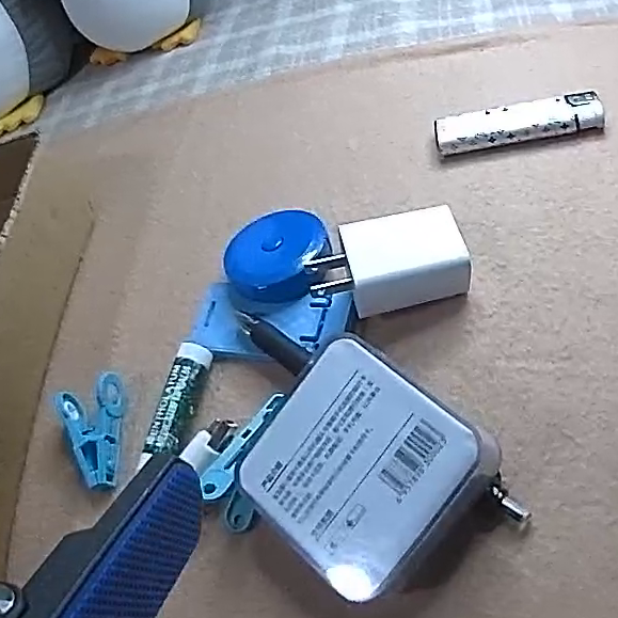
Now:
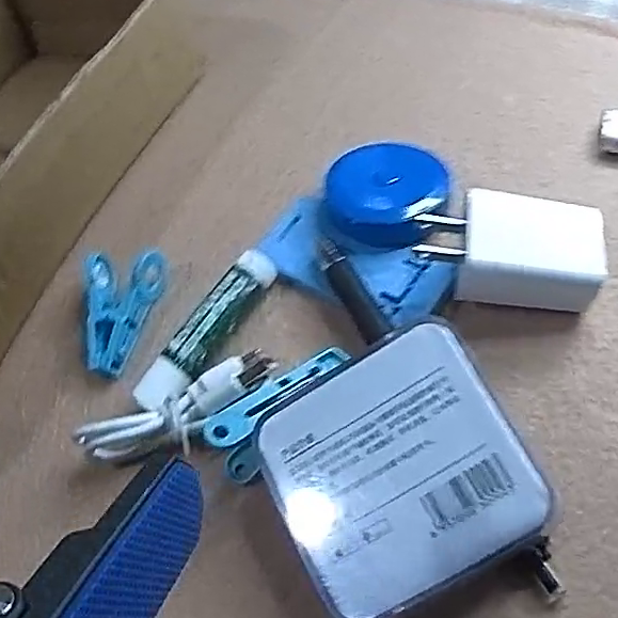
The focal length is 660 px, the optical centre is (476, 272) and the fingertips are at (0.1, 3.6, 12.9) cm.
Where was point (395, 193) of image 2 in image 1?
[284, 253]
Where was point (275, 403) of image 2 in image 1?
[244, 450]
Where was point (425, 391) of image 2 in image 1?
[352, 393]
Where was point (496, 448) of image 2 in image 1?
[422, 414]
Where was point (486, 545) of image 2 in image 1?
[442, 494]
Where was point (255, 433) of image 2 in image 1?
[236, 479]
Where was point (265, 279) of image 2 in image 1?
[204, 361]
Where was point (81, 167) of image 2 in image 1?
[23, 328]
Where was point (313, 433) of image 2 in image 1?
[280, 460]
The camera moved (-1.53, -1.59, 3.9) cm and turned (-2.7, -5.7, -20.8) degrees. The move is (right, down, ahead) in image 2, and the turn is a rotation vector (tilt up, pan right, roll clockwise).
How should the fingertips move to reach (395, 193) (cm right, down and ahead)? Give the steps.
In image 1: (284, 253)
Lens distortion: too large to triangulate
Estimated depth: about 24.4 cm
Right of the camera = (x - centre x) * depth / focal length = (395 - 476) * 24.4 / 660 = -3.0 cm
Down from the camera = (y - centre y) * depth / focal length = (193 - 272) * 24.4 / 660 = -2.9 cm
From the fingertips = (right, down, depth) - fingertips = (-3.0, -2.9, 24.4) - (0.1, 3.6, 12.9) = (-3.1, -6.5, 11.5) cm
Would closing now pinch that exact spot? no
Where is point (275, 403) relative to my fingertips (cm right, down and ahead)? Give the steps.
In image 1: (244, 450)
Lens distortion: noticeable, but triangulation still works here
Corrected for the turn = (244, 450) rotated by (2.7, 5.7, 20.8) degrees = (276, 334)
Disparity in y = 334 - 403 = -69 px
Pixels from centre = 334 - 272 = 62 px
Depth = (focal length * move down - pixels from centre * move ahead) / disparity = (660 * (-1.59) - 62 * 3.9) / (-69) = (-1049.4 - 241.8) / (-69) = -1291.2 / (-69) = 18.7 cm
Right of the camera: about -6.0 cm
Down from the camera: about 3.9 cm
From the fingertips = (right, down, depth) - fingertips = (-6.0, 3.9, 18.7) - (0.1, 3.6, 12.9) = (-6.1, 0.3, 5.8) cm
Would closing now pinch that exact spot? no
